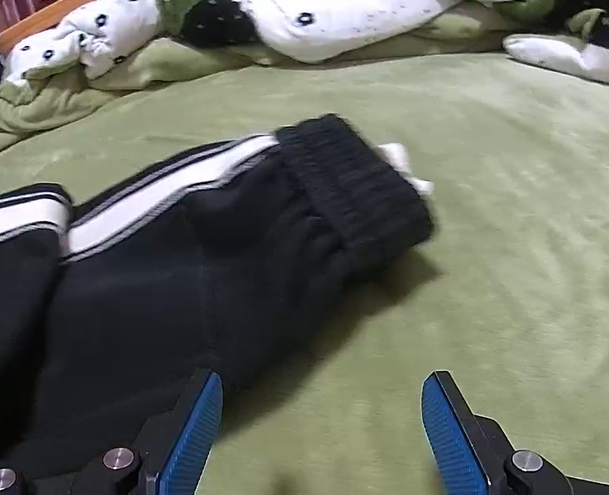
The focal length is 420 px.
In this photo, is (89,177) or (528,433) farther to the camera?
(89,177)

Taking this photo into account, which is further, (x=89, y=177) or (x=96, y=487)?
(x=89, y=177)

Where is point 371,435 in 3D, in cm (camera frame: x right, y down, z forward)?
(2.9, 8.1, 16.5)

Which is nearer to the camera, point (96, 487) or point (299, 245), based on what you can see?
point (96, 487)

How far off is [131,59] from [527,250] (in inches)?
27.53

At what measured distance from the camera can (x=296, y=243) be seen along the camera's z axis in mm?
221

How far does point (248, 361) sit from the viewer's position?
0.187 metres

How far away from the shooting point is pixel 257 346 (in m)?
0.192

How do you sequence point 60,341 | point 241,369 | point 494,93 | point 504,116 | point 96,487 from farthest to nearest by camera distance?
point 494,93 → point 504,116 → point 60,341 → point 241,369 → point 96,487

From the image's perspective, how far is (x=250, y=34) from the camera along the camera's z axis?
0.606m

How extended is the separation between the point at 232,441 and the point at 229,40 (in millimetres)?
624

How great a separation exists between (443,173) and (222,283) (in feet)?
0.627

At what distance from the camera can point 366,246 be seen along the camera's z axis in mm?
206

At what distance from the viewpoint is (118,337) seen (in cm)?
20.9

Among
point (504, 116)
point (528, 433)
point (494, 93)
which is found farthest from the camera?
point (494, 93)

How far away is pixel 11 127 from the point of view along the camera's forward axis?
2.227ft

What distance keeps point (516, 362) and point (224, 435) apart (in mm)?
142

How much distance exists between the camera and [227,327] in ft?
0.666

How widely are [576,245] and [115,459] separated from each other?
260mm

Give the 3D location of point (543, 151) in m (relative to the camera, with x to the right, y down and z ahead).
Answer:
(0.204, -0.086, 0.310)

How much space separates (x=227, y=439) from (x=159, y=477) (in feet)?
0.378

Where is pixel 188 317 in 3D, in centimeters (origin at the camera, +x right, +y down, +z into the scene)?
(-6.1, 3.6, 21.1)

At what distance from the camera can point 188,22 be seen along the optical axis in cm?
60.7
